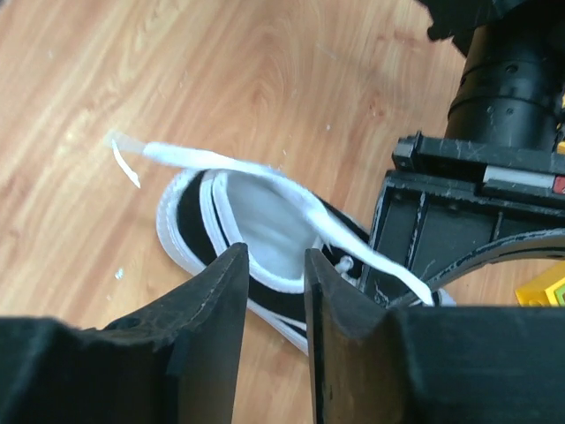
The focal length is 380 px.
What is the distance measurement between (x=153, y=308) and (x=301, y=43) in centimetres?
29.1

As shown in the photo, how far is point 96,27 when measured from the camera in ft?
0.866

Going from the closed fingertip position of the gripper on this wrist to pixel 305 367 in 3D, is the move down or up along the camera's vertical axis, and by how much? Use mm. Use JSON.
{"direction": "down", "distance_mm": 96}

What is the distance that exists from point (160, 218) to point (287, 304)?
0.094 m

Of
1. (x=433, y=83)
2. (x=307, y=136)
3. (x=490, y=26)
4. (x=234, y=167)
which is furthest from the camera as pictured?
(x=433, y=83)

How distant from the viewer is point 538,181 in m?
0.171

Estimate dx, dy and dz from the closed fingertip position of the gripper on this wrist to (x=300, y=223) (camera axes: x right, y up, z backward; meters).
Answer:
(0.014, 0.010, -0.092)

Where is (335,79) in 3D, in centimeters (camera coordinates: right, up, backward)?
(4.7, 11.6, -33.0)

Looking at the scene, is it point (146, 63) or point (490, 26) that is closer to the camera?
point (490, 26)

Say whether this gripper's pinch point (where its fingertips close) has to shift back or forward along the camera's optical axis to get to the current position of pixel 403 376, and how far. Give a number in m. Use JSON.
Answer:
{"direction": "back", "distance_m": 0.115}

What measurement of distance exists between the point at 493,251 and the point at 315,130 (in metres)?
0.172

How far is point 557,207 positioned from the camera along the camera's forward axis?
17.1 cm

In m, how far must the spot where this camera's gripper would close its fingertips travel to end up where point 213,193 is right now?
0.056

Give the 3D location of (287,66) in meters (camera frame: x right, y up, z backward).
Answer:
(0.004, 0.121, -0.314)

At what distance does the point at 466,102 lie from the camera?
0.689 ft

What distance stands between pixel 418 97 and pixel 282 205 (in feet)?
0.681

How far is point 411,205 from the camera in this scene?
0.689ft

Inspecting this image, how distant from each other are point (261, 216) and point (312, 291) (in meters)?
0.135

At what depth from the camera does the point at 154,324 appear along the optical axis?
0.078 meters

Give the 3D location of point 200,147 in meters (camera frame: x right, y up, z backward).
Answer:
(-0.059, 0.047, -0.276)

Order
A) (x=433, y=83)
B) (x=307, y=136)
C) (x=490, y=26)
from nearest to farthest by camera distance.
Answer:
(x=490, y=26), (x=307, y=136), (x=433, y=83)

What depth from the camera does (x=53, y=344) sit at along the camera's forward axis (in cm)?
3.8

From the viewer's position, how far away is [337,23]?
0.342 m

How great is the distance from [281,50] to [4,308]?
0.265 m

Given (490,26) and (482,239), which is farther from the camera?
(490,26)

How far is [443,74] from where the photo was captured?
1.245 ft

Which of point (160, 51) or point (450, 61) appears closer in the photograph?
point (160, 51)
